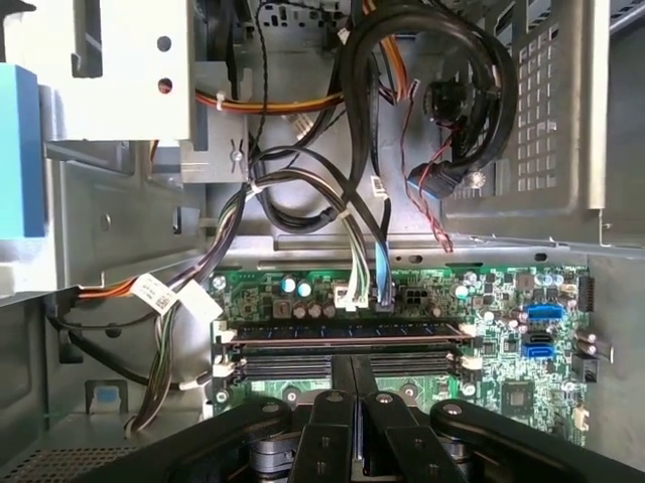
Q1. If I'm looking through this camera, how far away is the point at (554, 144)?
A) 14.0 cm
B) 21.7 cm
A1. A

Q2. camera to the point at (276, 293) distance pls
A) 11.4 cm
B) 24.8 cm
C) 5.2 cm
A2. B

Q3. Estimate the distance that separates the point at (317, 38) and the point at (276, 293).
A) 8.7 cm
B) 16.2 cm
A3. B

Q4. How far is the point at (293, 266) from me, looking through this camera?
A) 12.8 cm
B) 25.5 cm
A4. B

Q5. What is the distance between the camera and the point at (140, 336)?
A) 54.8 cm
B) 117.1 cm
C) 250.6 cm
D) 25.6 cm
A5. D

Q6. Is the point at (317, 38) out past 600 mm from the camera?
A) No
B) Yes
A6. A

